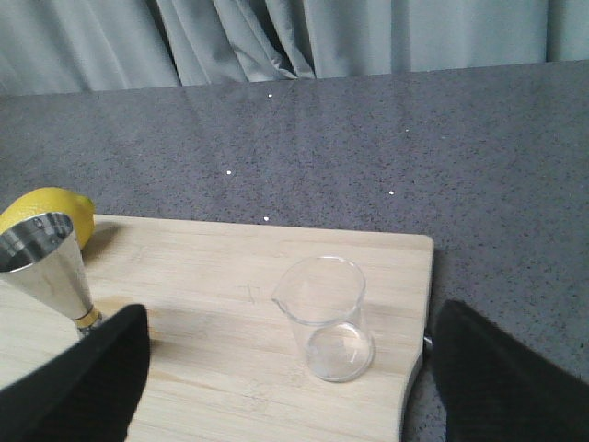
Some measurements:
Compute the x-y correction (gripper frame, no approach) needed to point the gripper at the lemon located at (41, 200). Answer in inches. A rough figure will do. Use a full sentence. The in-plane displacement from the gripper axis to the lemon located at (41, 200) amounts to 8 inches left and 2 inches down.
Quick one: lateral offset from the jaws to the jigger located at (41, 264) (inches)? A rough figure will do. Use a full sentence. Measured left/right from the fingertips, the jigger located at (41, 264) sits 5 inches left.
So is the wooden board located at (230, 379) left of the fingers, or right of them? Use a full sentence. To grasp the wooden board located at (230, 379), the jaws have to slide left.
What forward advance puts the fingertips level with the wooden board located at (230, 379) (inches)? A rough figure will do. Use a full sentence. The fingertips would draw even with the wooden board located at (230, 379) after a forward move of 5 inches.
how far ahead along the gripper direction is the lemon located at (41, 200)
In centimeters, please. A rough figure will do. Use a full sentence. Counting only the direction the gripper points, the lemon located at (41, 200) is ahead of the jaw tips by 27 centimeters.
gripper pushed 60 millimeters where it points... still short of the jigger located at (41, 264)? Yes
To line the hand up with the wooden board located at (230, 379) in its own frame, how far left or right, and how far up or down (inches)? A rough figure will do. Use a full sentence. To center the wooden board located at (230, 379) on the tool axis, the gripper moves 2 inches left and 5 inches down.
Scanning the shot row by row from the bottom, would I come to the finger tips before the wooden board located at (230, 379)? No.
